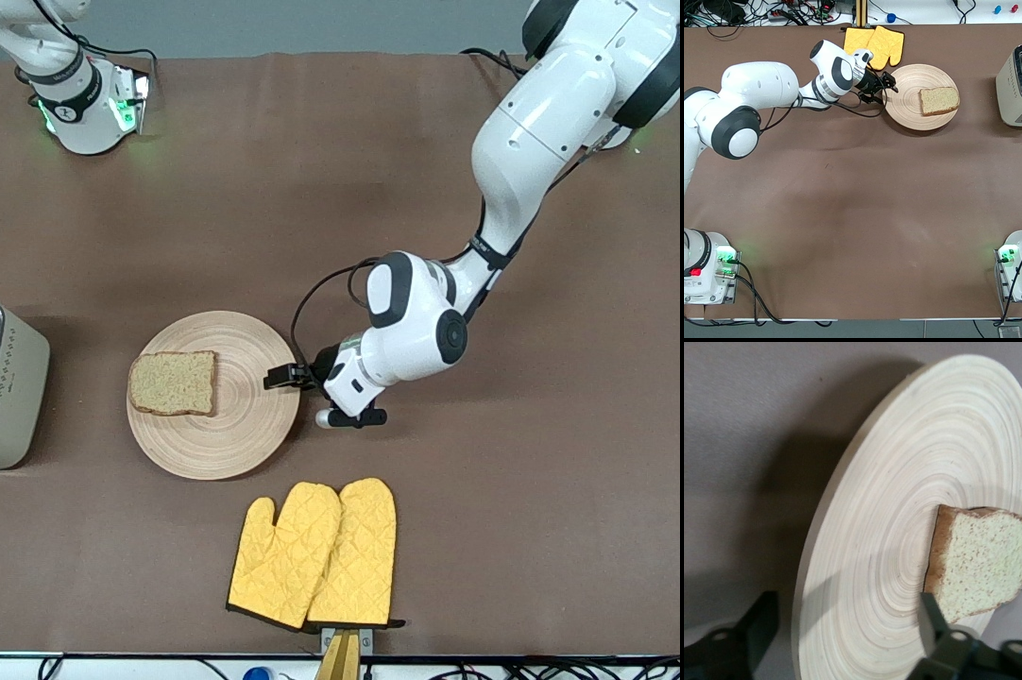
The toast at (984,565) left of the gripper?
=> No.
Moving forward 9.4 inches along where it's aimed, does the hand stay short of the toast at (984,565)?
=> No.
